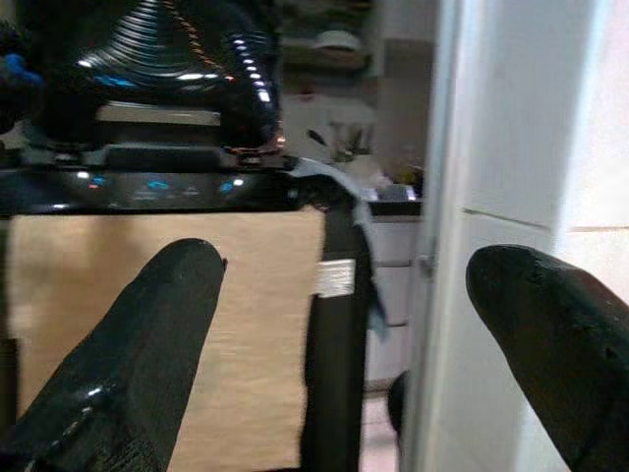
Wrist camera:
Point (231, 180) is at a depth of 76.2 centimetres.
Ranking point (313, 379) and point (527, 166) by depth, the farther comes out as point (313, 379).
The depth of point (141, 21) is 67.7 centimetres.
